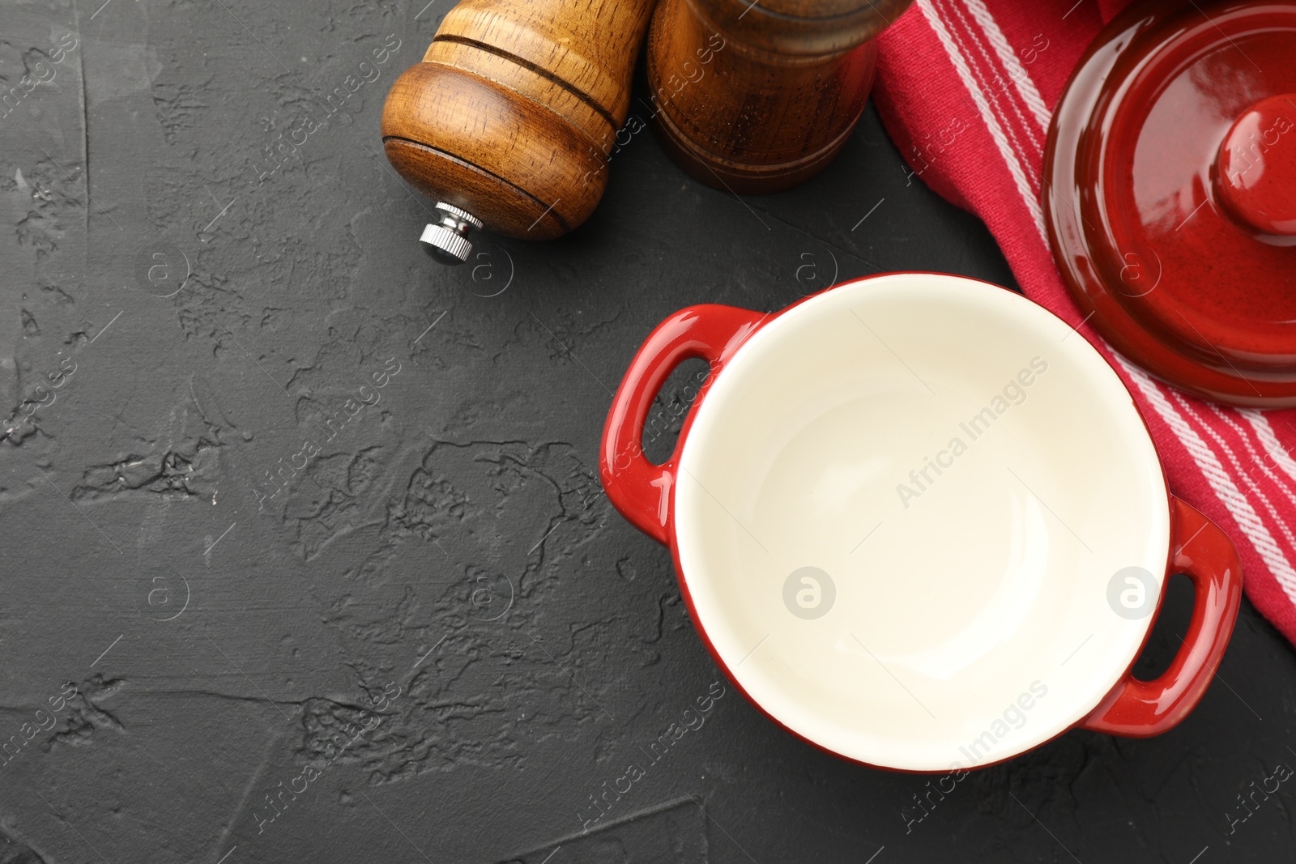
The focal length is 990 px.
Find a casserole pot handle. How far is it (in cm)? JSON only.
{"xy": [638, 397], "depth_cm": 23.0}
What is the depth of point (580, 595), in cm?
27.6
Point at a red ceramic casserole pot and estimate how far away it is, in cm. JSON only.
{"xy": [922, 522], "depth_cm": 26.0}
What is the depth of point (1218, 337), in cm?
24.3
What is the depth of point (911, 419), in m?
0.263
